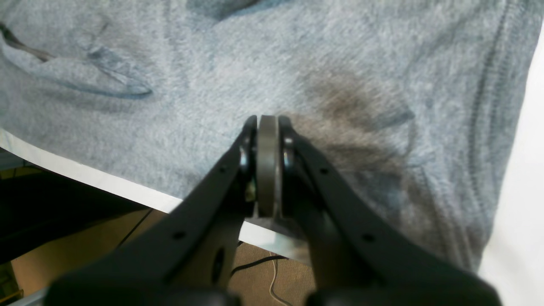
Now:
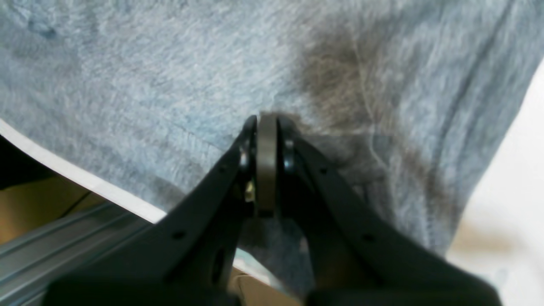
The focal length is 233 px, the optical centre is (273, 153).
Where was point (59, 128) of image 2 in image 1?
[150, 165]
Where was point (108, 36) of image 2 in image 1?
[196, 89]
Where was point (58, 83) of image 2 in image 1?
[152, 129]
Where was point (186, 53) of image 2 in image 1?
[258, 93]
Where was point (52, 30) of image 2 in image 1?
[150, 91]
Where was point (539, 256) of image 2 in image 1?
out of view
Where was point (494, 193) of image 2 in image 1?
[520, 160]
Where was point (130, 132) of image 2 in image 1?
[213, 158]
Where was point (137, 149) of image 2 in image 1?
hidden
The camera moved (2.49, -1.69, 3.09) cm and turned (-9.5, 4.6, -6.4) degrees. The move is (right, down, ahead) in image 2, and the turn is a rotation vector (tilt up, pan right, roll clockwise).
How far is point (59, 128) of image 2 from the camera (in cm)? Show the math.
Same point in image 1: (150, 165)
Lens distortion: small
With the camera's turn undone = (150, 165) rotated by (9.5, -4.6, 6.4) degrees = (125, 110)
Shift in x = 125 - 59 = 66 px
Pixels from centre = 125 - 273 = -148 px
Depth = (focal length * move right - pixels from centre * move ahead) / shift = (233 * 2.49 - (-148) * 3.09) / 66 = (580.17 - (-457.32)) / 66 = 1037.49 / 66 = 15.7 cm
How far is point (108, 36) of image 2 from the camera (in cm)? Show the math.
Same point in image 1: (196, 89)
Lens distortion: small
With the camera's turn undone = (196, 89) rotated by (9.5, -4.6, 6.4) degrees = (179, 32)
Shift in x = 179 - 108 = 71 px
Pixels from centre = 179 - 273 = -94 px
Depth = (focal length * move right - pixels from centre * move ahead) / shift = (233 * 2.49 - (-94) * 3.09) / 71 = (580.17 - (-290.46)) / 71 = 870.63 / 71 = 12.3 cm
